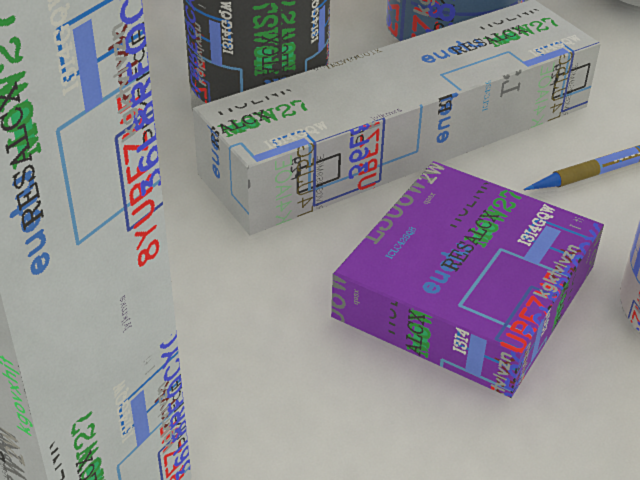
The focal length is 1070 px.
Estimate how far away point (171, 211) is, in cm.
47.0
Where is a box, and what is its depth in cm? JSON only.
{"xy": [467, 275], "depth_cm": 40.6}
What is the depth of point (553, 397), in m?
0.394
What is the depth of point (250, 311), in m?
0.425
